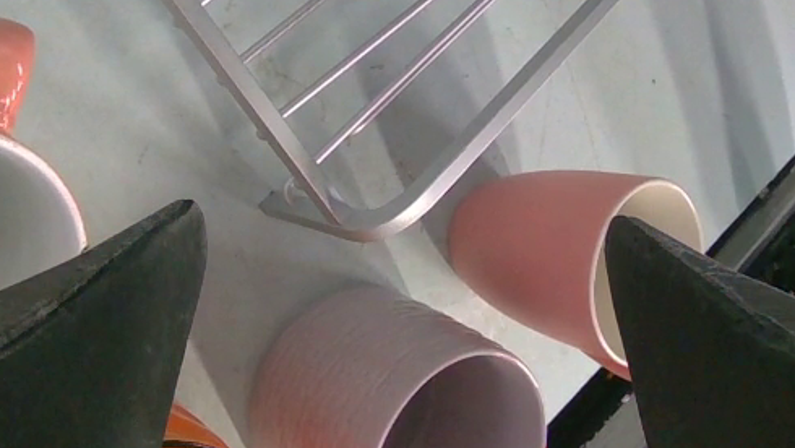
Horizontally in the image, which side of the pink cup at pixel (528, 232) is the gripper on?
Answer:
Left.
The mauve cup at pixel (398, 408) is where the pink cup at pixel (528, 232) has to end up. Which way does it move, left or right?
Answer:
Left.
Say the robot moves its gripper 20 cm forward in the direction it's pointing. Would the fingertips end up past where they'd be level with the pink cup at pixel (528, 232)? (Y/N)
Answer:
Y.
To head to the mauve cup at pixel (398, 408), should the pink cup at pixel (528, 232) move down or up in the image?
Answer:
Down.
